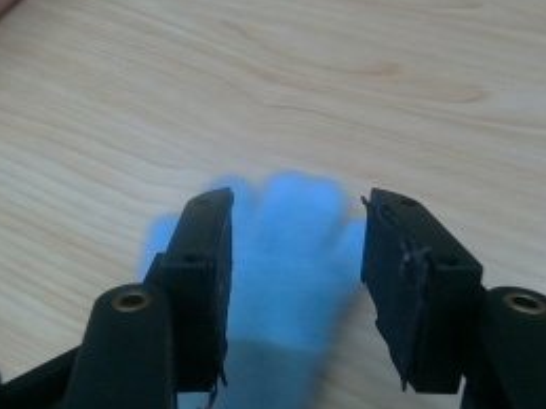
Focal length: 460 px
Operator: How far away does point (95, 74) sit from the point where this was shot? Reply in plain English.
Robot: Looks like 0.238 m.
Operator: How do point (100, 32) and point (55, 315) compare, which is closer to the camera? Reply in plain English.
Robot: Point (55, 315) is closest.
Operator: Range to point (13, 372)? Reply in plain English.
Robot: I'd say 0.159 m.
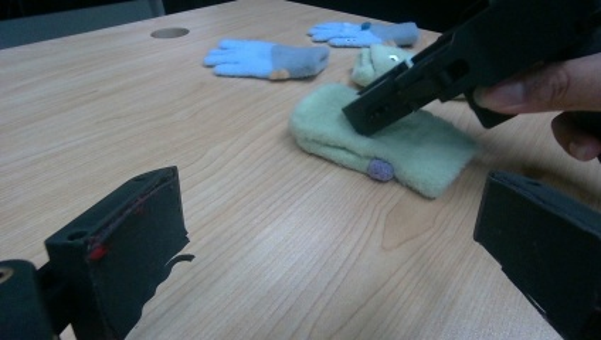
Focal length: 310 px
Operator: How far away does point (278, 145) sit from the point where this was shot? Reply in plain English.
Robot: Looks like 0.218 m.
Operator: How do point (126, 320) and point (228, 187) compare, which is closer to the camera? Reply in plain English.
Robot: Point (126, 320) is closest.
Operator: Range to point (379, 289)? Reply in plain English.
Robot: I'd say 0.135 m.
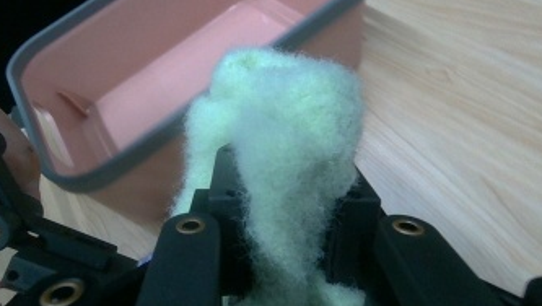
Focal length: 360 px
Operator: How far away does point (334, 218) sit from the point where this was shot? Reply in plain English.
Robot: Looks like 0.079 m.
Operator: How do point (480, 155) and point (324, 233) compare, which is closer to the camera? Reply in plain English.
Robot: Point (324, 233) is closest.
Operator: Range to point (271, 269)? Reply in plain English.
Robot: I'd say 0.078 m.
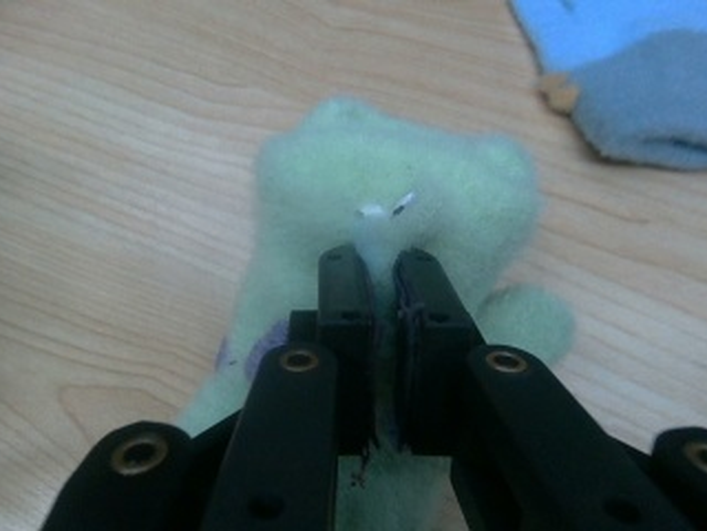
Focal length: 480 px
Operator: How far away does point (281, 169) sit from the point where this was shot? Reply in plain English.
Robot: Looks like 0.092 m.
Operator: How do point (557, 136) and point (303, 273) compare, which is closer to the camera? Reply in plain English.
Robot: Point (303, 273) is closest.
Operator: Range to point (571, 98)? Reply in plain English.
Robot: I'd say 0.184 m.
